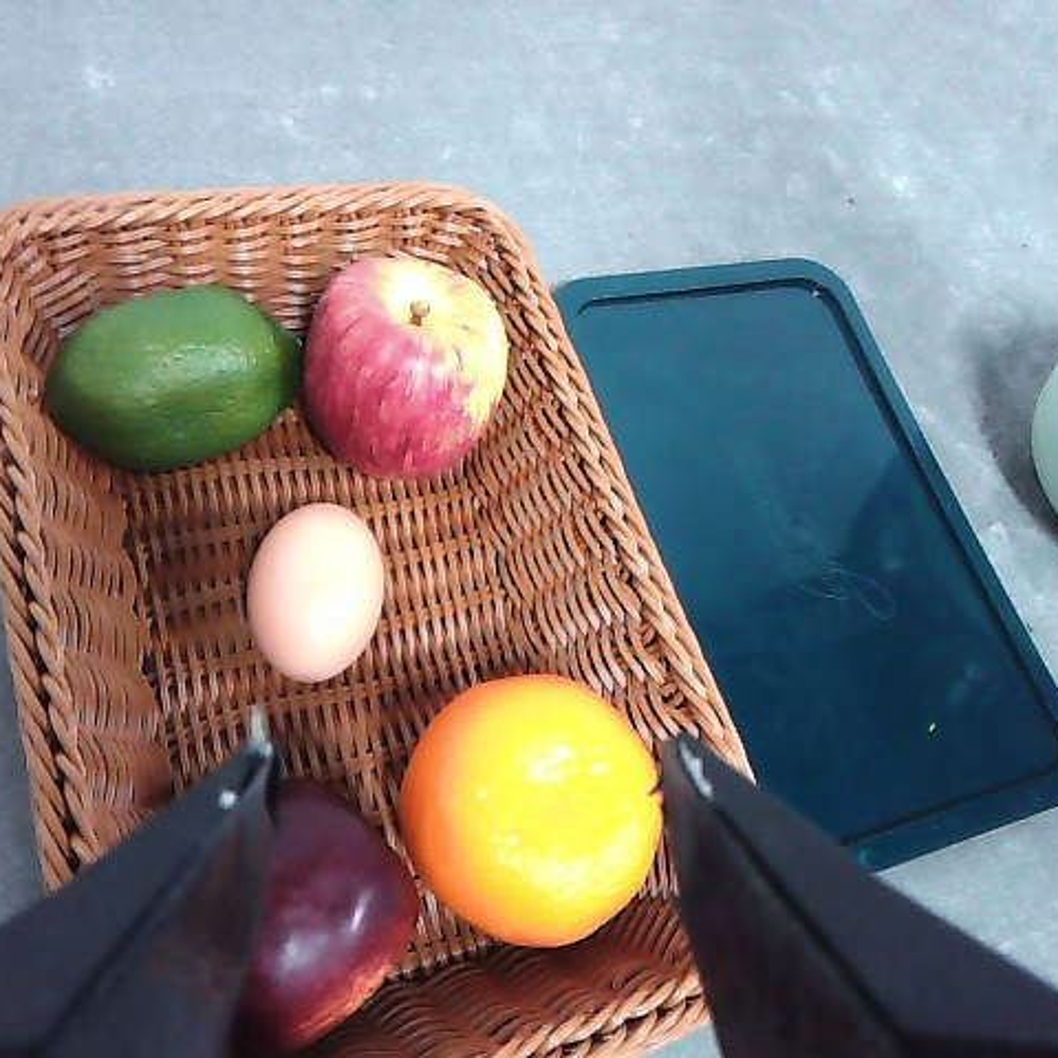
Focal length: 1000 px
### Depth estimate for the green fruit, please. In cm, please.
31.8 cm

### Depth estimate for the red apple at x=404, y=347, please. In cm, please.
32.3 cm

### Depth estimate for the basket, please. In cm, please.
37.1 cm

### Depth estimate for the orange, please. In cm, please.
28.0 cm

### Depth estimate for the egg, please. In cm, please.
31.7 cm

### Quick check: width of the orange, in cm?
7.5 cm

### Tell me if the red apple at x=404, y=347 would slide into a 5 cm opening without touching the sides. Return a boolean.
False

